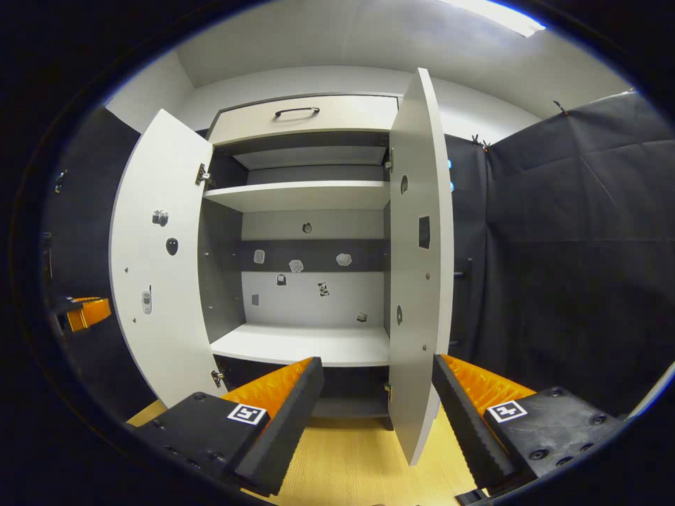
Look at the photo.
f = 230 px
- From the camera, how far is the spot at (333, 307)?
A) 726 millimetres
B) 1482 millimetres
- A)
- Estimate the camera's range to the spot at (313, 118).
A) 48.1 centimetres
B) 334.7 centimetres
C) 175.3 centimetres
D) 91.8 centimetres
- A)
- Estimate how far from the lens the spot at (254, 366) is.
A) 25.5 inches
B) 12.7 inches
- A)
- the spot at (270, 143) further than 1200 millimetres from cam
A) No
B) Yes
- A)
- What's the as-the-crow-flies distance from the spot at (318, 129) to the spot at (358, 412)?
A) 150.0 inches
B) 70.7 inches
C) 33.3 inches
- C)
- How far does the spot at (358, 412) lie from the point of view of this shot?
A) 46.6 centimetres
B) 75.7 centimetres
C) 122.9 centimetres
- A)
